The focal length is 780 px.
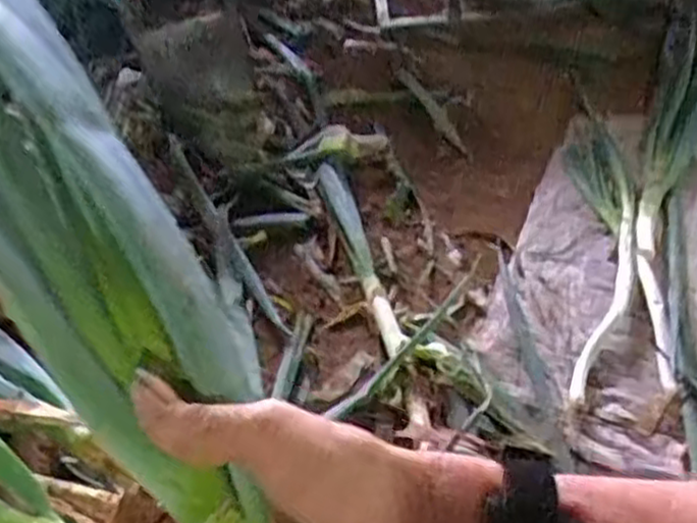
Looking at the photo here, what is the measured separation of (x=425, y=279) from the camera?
1209mm

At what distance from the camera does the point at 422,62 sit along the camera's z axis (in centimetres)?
198.6

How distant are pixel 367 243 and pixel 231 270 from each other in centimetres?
22.4

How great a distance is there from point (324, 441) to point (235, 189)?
3.836 feet

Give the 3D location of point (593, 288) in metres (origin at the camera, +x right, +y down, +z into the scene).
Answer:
(0.364, 0.039, 1.154)

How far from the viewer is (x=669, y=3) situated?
1954 mm

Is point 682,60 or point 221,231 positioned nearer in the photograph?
point 221,231

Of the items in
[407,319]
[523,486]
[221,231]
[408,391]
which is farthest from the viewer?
[221,231]

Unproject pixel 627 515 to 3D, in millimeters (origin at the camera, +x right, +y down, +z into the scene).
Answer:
(103, 94, 288)

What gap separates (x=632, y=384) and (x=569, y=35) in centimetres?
134.0

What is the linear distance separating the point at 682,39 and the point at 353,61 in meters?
0.942

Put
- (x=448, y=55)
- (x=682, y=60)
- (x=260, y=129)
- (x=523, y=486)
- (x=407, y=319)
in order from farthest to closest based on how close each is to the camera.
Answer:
(x=682, y=60) > (x=448, y=55) > (x=260, y=129) > (x=407, y=319) > (x=523, y=486)

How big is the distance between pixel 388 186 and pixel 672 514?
3.741 ft

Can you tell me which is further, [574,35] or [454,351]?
[574,35]

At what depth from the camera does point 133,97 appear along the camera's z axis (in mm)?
1626

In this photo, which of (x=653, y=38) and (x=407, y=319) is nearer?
(x=407, y=319)

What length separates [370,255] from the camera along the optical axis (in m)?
1.248

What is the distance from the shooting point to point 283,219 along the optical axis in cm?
136.9

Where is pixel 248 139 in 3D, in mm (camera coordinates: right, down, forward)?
(-198, -241, 1543)

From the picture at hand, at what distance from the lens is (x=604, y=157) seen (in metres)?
1.435

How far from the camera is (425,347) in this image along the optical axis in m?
1.072

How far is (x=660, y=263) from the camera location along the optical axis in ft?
3.734

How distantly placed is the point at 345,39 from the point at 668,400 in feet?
4.547
